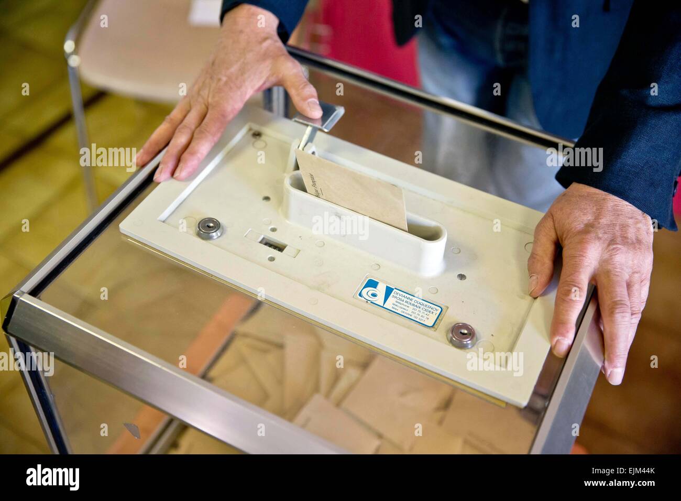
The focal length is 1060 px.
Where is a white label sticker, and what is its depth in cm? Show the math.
Pixel: (399, 302)
Edge pixels: (360, 285), (439, 317)
Apparent size = sqrt((439 - 360)^2 + (317 - 285)^2) = 85 px
Actual size ≈ 7.1 cm
Distance from the camera = focal length * actual size / apparent size = 1060 * 7.1 / 85 = 88.5 cm
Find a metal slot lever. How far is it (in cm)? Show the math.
Pixel: (319, 122)
Edge pixels: (298, 145), (342, 106)
Apparent size = sqrt((342 - 298)^2 + (145 - 106)^2) = 59 px
Actual size ≈ 5.3 cm
Distance from the camera = focal length * actual size / apparent size = 1060 * 5.3 / 59 = 95.2 cm
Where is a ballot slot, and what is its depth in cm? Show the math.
Pixel: (368, 229)
Edge pixels: (284, 199), (442, 256)
Apparent size = sqrt((442 - 284)^2 + (256 - 199)^2) = 168 px
Actual size ≈ 14.2 cm
Distance from the camera = focal length * actual size / apparent size = 1060 * 14.2 / 168 = 89.6 cm
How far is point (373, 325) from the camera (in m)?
0.853
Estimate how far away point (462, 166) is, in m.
1.065
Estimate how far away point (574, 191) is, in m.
0.933
